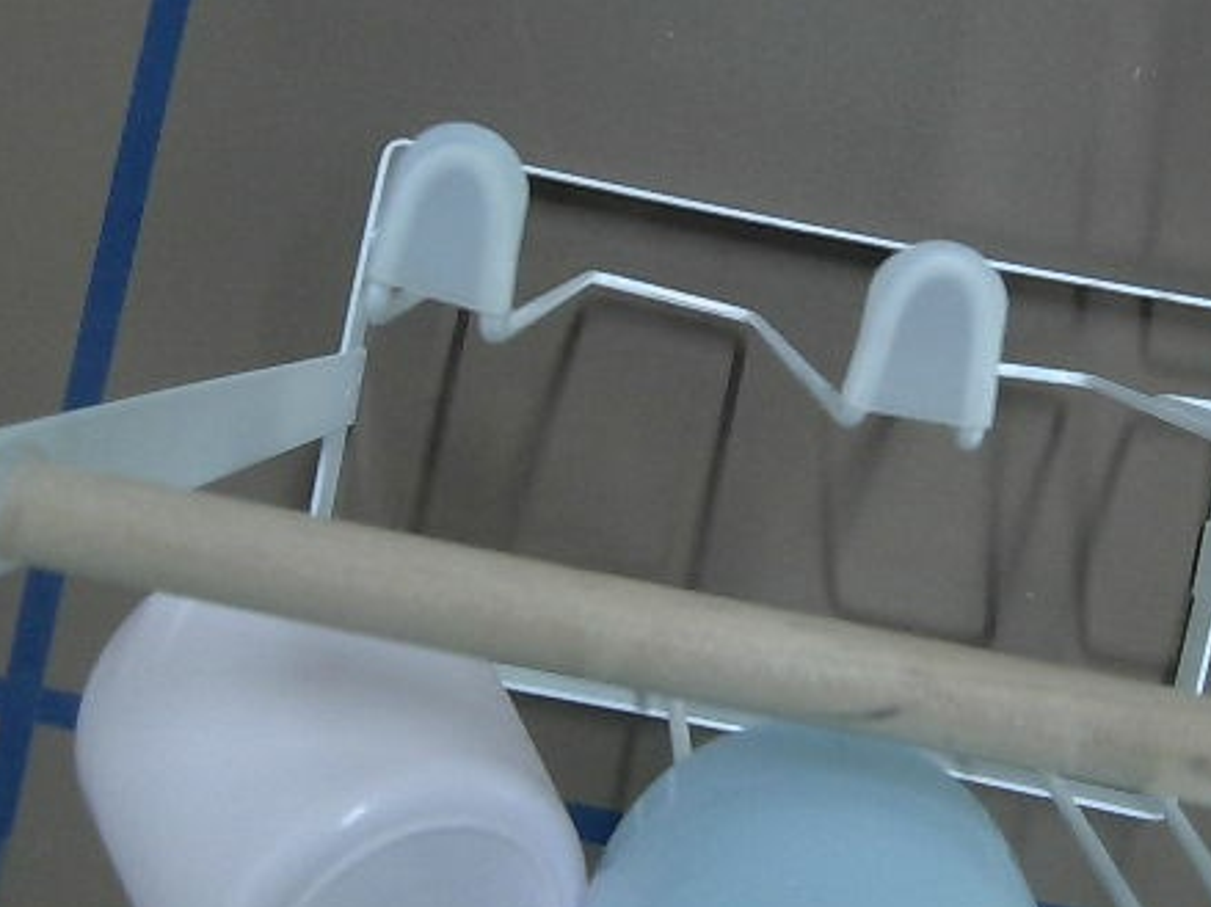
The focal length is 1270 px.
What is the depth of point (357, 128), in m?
0.330
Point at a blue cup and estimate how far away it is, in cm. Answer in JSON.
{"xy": [801, 858], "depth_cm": 14.7}
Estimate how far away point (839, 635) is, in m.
0.162
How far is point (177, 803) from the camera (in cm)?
19.2
